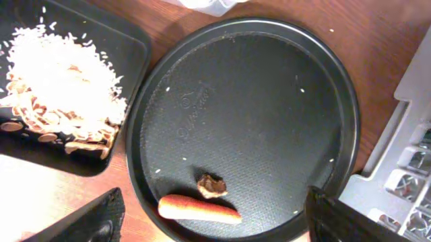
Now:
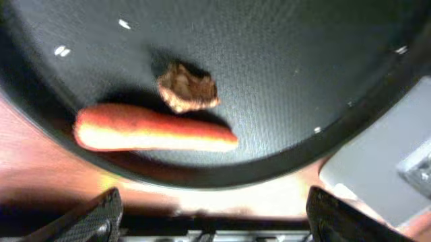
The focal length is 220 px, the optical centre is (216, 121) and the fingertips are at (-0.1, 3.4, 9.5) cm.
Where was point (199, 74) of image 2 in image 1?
[216, 178]
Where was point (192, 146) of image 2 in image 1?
[215, 219]
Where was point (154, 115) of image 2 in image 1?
[195, 200]
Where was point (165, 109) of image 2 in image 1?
[200, 198]
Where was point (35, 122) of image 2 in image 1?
[143, 205]
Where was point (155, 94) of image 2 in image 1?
[196, 189]
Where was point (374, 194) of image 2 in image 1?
out of view
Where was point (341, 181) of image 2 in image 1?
out of view
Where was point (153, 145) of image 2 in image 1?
[194, 217]
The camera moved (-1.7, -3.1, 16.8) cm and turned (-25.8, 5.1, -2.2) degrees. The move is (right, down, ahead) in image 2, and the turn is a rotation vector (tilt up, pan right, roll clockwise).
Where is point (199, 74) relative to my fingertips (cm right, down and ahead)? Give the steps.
Match in image 1: (216, 178)
Lens distortion: small
Corrected for the turn = (216, 178) rotated by (25.8, -5.1, 2.2) degrees = (196, 77)
Shift in x = 196 - 199 = -3 px, too small to triangulate
Depth by eye ≈ 16.7 cm
Right of the camera = (x - centre x) · depth / focal length = (199 - 216) · 16.7 / 220 = -1.3 cm
Down from the camera = (y - centre y) · depth / focal length = (74 - 121) · 16.7 / 220 = -3.6 cm
Offset = (right, down, depth) - fingertips = (-1.3, -3.6, 16.7) - (-0.1, 3.4, 9.5) = (-1.2, -7.0, 7.2) cm
Between the fingers? no
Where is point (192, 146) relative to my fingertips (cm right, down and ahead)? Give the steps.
Match in image 1: (215, 219)
Lens distortion: small
Corrected for the turn = (215, 219) rotated by (25.8, -5.1, 2.2) degrees = (194, 114)
Shift in y = 114 - 146 = -32 px
Pixels from centre = 114 - 121 = -7 px
Depth = (focal length · move down - pixels from centre · move ahead) / shift = (220 · (-3.1) - (-7) · 16.8) / (-32) = (-682 - (-117.6)) / (-32) = -564.4 / (-32) = 17.6 cm
Right of the camera = (x - centre x) · depth / focal length = (192 - 216) · 17.6 / 220 = -1.9 cm
Down from the camera = (y - centre y) · depth / focal length = (146 - 121) · 17.6 / 220 = 2.0 cm
Offset = (right, down, depth) - fingertips = (-1.9, 2.0, 17.6) - (-0.1, 3.4, 9.5) = (-1.8, -1.4, 8.1) cm
Between the fingers? no
